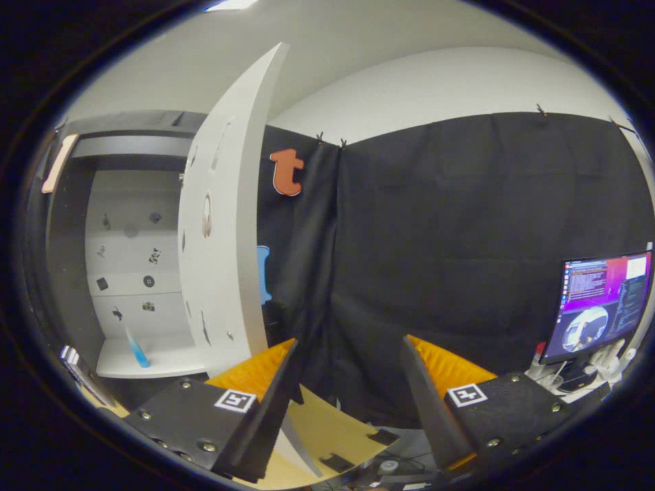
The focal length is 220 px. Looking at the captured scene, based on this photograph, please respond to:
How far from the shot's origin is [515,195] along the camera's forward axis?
446 millimetres

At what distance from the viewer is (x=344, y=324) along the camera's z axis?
81.3 centimetres

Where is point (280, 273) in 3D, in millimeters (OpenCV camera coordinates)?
(-169, 112, 786)

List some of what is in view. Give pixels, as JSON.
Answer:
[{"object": "cabinet", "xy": [134, 273]}]

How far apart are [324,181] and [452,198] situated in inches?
19.61

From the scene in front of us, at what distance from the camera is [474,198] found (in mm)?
533

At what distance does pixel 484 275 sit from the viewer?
50.3cm

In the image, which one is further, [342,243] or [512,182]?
[342,243]

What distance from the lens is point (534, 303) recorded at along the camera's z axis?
0.387 metres

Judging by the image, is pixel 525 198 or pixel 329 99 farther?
pixel 329 99

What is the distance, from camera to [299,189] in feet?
2.658

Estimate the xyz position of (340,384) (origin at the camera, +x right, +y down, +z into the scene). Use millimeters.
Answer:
(41, 709, 817)

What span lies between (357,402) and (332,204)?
1.007 m

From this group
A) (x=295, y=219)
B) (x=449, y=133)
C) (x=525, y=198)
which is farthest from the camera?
(x=295, y=219)

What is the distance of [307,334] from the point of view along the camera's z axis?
0.829 metres

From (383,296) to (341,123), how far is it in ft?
3.063

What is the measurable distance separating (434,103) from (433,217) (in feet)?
1.839

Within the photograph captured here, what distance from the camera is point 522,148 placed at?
41.1 cm
